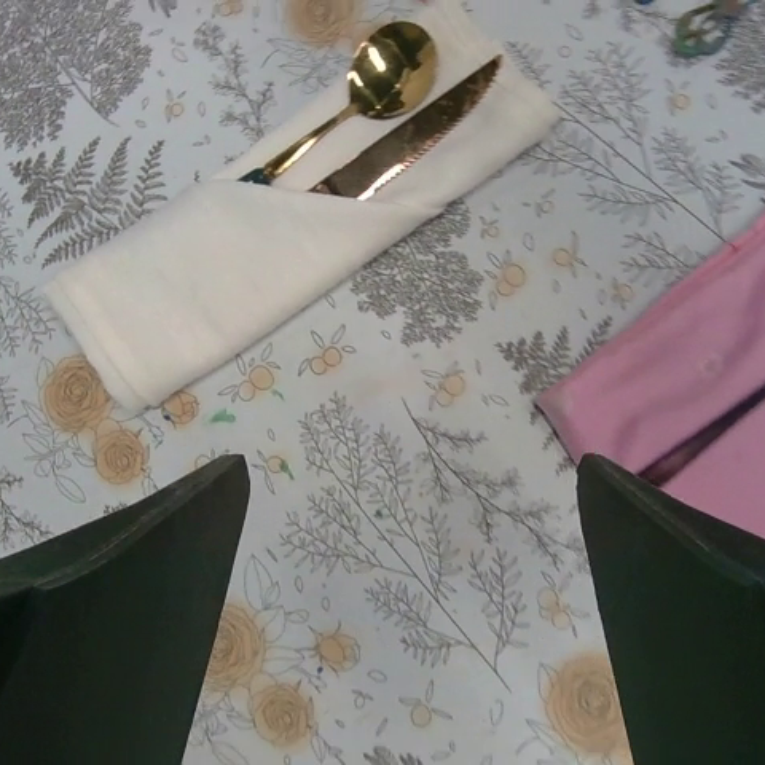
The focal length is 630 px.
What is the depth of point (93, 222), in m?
0.331
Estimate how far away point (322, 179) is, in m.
0.299
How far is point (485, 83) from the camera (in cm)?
29.4
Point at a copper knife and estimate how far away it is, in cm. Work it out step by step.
Position in the image: (392, 152)
Endpoints: (337, 195), (494, 80)
Apparent size = √((494 - 337)² + (195 - 80)²) = 195 px
Physical size ≈ 9.2 cm
Distance = focal length · physical size / apparent size = 630 · 9.2 / 195 = 29.7 cm
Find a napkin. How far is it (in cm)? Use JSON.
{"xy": [190, 286], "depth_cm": 29.2}
